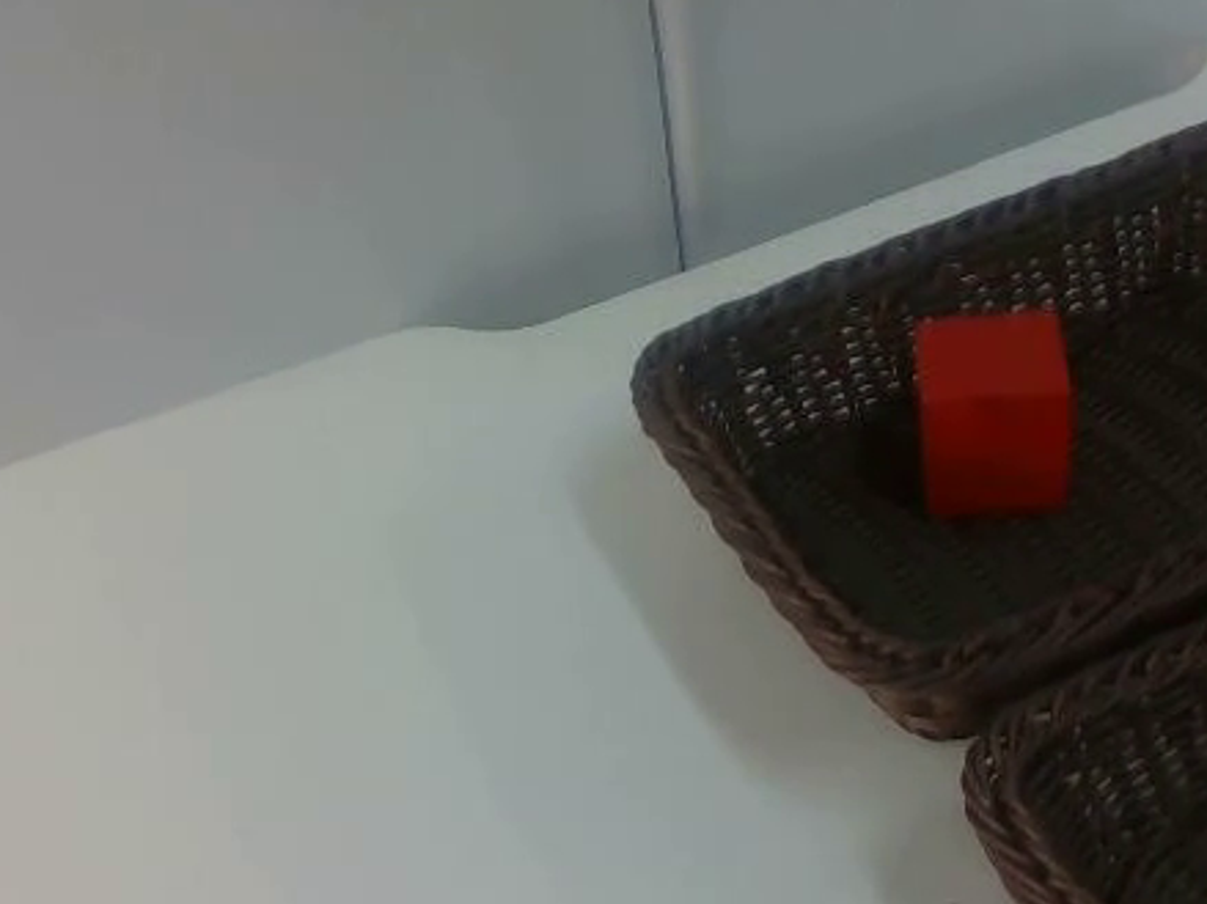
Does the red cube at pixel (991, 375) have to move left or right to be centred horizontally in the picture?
left

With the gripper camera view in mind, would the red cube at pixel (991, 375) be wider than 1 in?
yes

